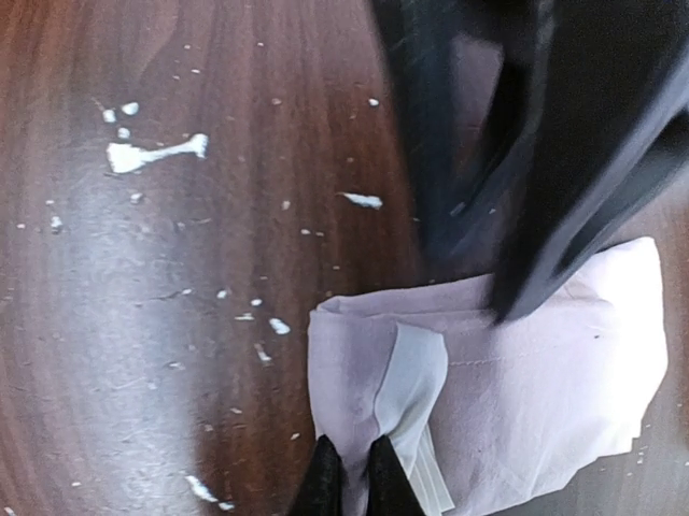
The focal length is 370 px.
camera depth of the point at x=180, y=354 (mm): 94
the point at x=180, y=354 distance from the point at x=89, y=367 (mm): 30
the point at x=89, y=367 depth value (mm): 85
camera range to the point at x=253, y=103 (mm): 107
the point at x=187, y=126 depth estimate (mm): 101
3D distance between the point at x=253, y=103 and the point at x=111, y=17 (mm): 71
